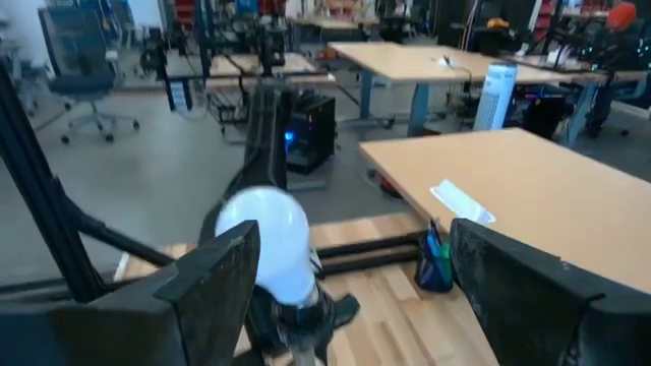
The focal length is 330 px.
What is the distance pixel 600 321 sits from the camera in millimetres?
56

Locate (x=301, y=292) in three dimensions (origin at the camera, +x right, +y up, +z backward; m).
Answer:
(-0.016, -0.075, -0.231)

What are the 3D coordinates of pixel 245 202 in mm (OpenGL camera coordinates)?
(-49, -11, -204)

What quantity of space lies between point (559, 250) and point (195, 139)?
9.786ft

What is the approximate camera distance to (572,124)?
9.801ft

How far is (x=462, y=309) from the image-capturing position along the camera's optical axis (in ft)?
2.108

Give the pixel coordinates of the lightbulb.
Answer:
(263, 239)

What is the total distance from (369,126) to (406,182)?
2.547 meters

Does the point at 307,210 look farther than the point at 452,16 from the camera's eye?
No

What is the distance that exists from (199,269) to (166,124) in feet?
12.312

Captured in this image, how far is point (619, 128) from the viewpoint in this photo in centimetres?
353.6

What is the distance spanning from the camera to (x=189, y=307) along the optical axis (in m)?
0.061

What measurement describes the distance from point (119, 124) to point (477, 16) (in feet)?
12.279

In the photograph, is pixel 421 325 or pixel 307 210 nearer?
pixel 421 325

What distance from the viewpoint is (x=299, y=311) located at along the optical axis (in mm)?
245

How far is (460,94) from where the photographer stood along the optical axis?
3.793 meters

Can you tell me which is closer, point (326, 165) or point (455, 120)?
point (326, 165)

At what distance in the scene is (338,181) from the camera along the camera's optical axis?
243.1 cm
